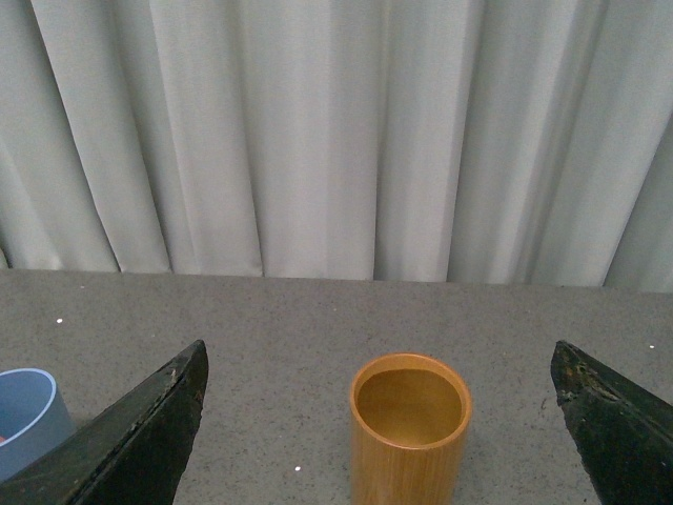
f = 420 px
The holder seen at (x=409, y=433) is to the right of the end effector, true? yes
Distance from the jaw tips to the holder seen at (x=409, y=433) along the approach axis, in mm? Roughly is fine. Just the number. 148
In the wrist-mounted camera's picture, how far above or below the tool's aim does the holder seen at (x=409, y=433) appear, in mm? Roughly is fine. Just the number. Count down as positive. 227
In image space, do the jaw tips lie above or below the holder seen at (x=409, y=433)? above
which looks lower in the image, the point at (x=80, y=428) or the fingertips the point at (x=80, y=428)
